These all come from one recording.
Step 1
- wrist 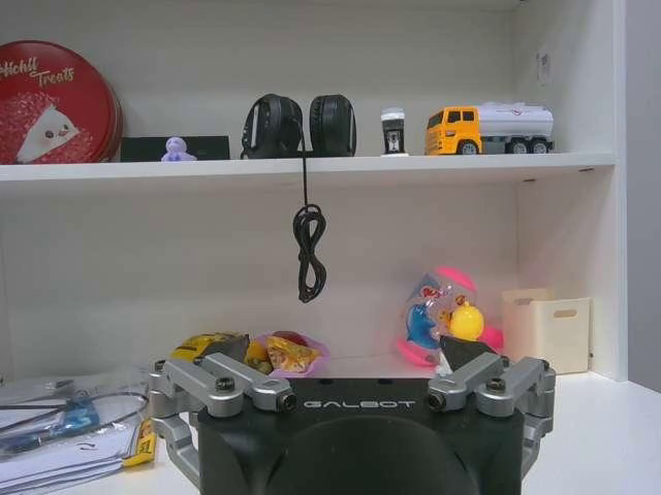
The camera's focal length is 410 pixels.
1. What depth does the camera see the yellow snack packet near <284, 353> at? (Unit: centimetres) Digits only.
58.5
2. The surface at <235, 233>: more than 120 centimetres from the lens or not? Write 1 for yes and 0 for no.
0
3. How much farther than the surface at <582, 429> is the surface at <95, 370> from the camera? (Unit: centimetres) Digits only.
23.5
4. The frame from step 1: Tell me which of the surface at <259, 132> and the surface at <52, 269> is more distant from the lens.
surface at <52, 269>
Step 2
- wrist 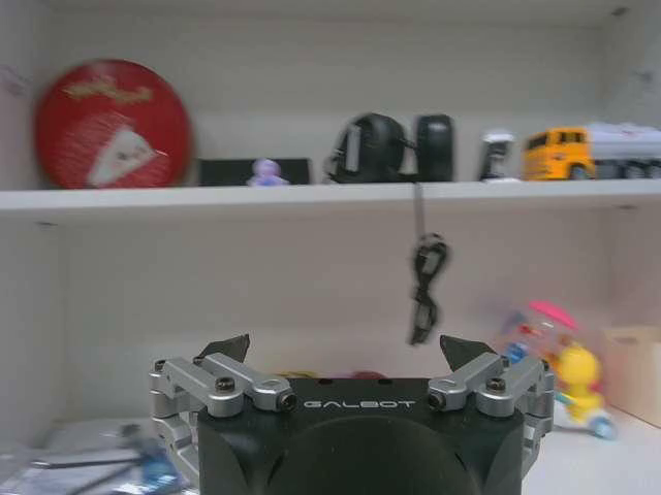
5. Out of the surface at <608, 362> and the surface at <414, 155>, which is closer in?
surface at <414, 155>
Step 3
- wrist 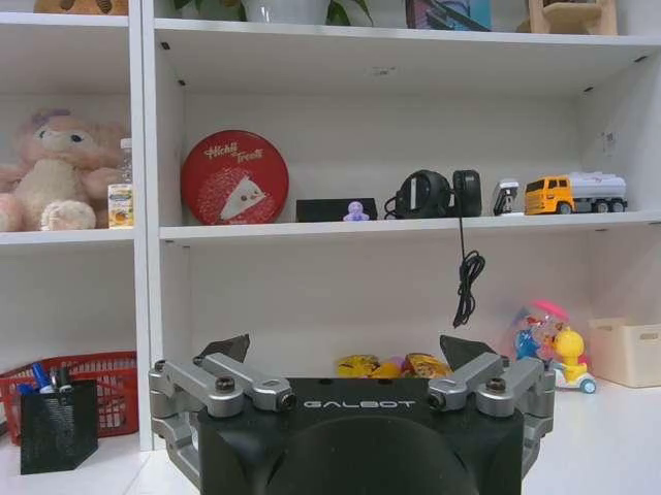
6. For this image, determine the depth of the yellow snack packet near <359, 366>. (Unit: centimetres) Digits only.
78.9
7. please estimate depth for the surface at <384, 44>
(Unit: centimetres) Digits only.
71.4
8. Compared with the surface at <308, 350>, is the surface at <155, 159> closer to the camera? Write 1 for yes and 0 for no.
1
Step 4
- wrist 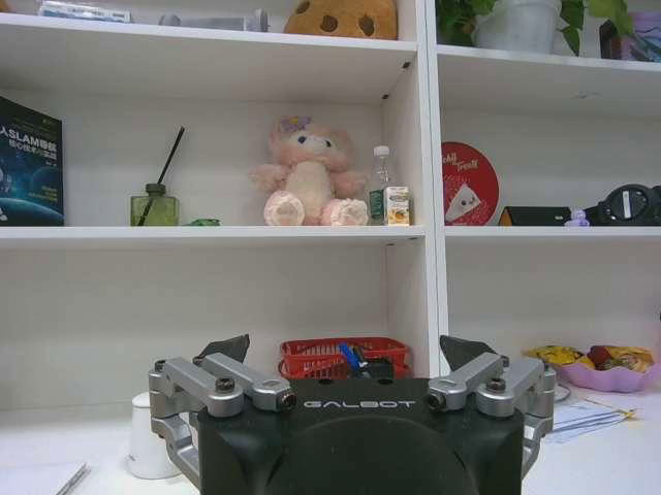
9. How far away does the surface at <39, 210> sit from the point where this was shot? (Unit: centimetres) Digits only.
76.6
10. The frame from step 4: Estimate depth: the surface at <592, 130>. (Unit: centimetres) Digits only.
104.2
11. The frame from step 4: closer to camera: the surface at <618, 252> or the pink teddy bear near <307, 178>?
pink teddy bear near <307, 178>
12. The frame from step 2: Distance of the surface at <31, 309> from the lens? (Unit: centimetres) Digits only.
54.0
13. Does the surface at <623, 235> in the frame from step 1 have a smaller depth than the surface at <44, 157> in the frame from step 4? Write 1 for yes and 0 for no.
1
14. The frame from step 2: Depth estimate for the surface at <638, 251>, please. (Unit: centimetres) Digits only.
67.2
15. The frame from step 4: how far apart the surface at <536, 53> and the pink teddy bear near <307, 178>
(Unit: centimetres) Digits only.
52.5
